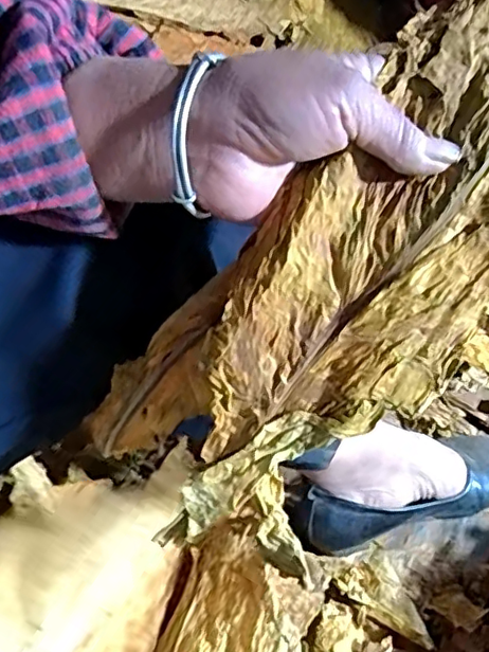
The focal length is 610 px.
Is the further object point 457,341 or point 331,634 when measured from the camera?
point 331,634

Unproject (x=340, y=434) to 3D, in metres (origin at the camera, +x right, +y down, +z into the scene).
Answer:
(0.044, 0.050, 0.276)

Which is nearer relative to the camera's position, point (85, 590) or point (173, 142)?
point (173, 142)

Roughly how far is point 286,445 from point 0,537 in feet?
0.840

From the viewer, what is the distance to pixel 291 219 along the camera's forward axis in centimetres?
26.0

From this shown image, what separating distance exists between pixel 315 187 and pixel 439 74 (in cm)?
7.6

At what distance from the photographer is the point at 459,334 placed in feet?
0.872

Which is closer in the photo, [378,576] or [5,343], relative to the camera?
[5,343]

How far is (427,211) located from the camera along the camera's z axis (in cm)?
25.9

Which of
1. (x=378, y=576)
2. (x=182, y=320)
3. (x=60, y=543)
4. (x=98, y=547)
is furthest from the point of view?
(x=378, y=576)

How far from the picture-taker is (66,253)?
1.021 feet

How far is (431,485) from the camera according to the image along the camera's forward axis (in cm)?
54.4

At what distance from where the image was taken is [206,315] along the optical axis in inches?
11.81

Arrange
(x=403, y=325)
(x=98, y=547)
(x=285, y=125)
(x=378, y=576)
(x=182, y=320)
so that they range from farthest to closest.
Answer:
(x=378, y=576) → (x=98, y=547) → (x=182, y=320) → (x=403, y=325) → (x=285, y=125)

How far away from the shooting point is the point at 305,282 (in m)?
0.267

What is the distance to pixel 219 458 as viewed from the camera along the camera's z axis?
28.8 centimetres

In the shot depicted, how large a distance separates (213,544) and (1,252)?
1.134 ft

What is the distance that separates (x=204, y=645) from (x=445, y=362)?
1.113ft

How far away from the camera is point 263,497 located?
29.1 cm

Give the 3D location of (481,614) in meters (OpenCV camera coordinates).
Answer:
(0.207, 0.252, 0.512)

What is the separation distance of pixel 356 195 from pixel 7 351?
18.8 centimetres

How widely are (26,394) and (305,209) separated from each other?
177 millimetres

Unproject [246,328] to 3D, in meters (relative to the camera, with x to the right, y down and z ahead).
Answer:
(0.002, 0.001, 0.270)
